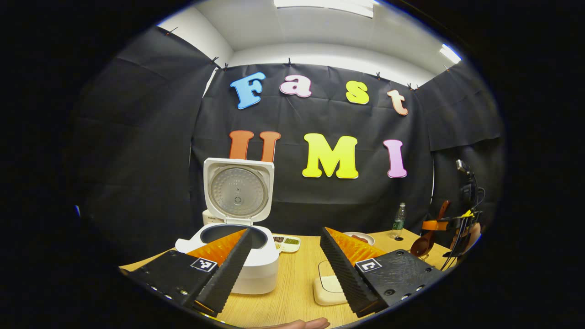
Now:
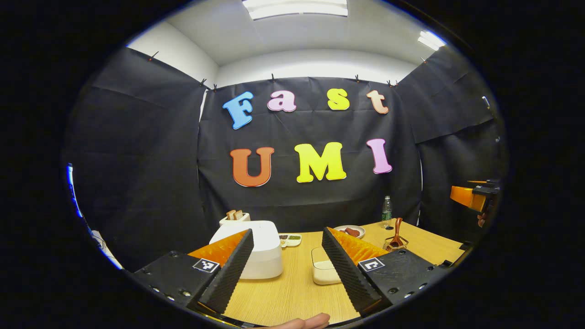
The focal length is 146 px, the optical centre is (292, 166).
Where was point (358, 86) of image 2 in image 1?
[379, 83]
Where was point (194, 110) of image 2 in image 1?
[199, 85]
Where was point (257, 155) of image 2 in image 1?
[260, 139]
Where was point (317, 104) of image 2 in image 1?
[335, 94]
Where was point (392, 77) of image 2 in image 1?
[413, 81]
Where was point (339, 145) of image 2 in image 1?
[354, 141]
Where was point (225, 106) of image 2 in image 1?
[232, 84]
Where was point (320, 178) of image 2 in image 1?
[329, 174]
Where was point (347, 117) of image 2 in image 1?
[365, 112]
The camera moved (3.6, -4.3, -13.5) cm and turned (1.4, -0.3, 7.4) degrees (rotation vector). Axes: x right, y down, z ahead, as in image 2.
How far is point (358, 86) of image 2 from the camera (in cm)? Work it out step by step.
Same point in image 1: (379, 83)
Lens distortion: too large to triangulate
Estimated depth ≈ 102.0 cm
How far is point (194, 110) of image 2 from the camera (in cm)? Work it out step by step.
Same point in image 1: (199, 85)
Lens distortion: too large to triangulate
Estimated depth ≈ 85.5 cm
